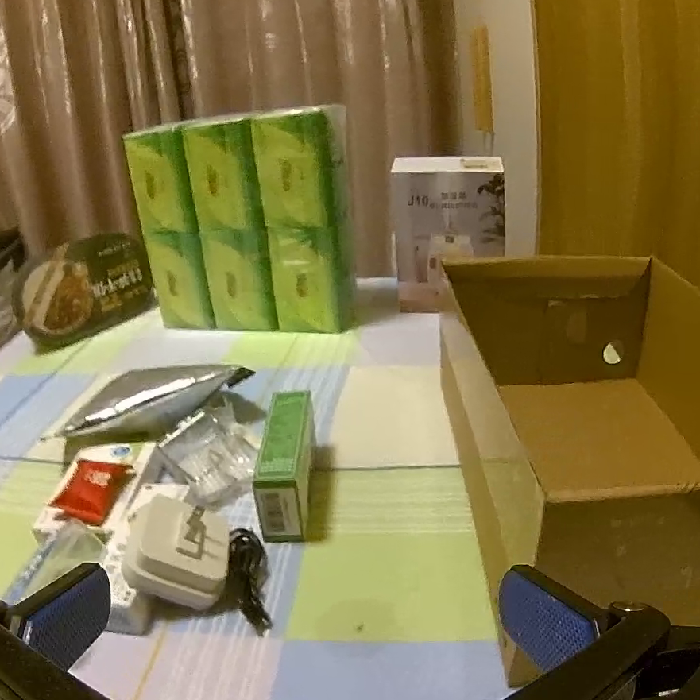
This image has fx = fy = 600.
For the green box at (282, 473) to get to the brown cardboard box at (595, 502), it must be dragged across the image to the right.
Camera depth of the green box at (282, 473) relative to the green rectangular carton at (299, 147): closer.
Pushing the brown cardboard box at (595, 502) to the green box at (282, 473) moves it, in depth from the camera, farther
The way the brown cardboard box at (595, 502) must go, vertically in the frame, to land at the green rectangular carton at (299, 147) is up.
For the green box at (282, 473) versus the green rectangular carton at (299, 147) in the camera frame, the vertical direction is down.
The brown cardboard box at (595, 502) sits, compared with the green rectangular carton at (299, 147), to the right in the photo.
